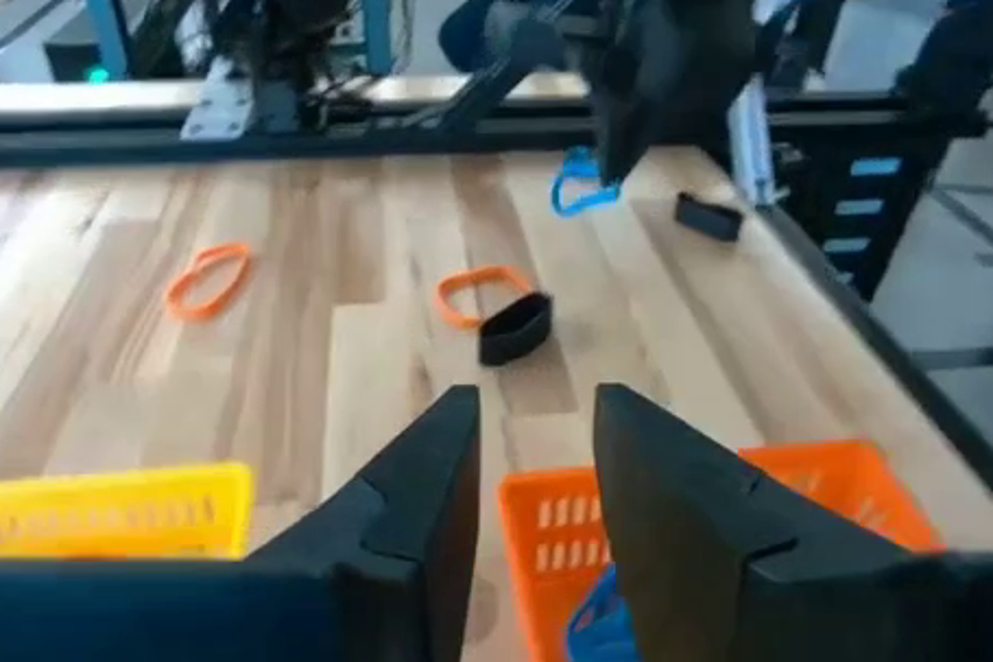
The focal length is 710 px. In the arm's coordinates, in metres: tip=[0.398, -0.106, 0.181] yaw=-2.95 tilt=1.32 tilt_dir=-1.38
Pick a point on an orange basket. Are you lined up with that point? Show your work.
Orange basket: pixel (843, 481)
Spot straight below the gripper: below the image
Gap right in the image ~ 0.138 m
Gap up in the image ~ 0.113 m
Image right, in the arm's axes = (cos(yaw), sin(yaw)) = (cos(-2.95), sin(-2.95)) = (-0.982, -0.190)
Image up, in the arm's axes = (-sin(yaw), cos(yaw)) = (0.190, -0.982)
Move = gap right * image right + gap up * image up = 0.138 * (-0.982, -0.190) + 0.113 * (0.190, -0.982) = (-0.114, -0.137) m
New position = tip + move = (0.398, -0.106) + (-0.114, -0.137) = (0.284, -0.243) m
Length of the move = sqrt((-0.114)**2 + (-0.137)**2) = 0.178 m
Lined up (within 0.02 m)? 0.178 >= 0.02, so no
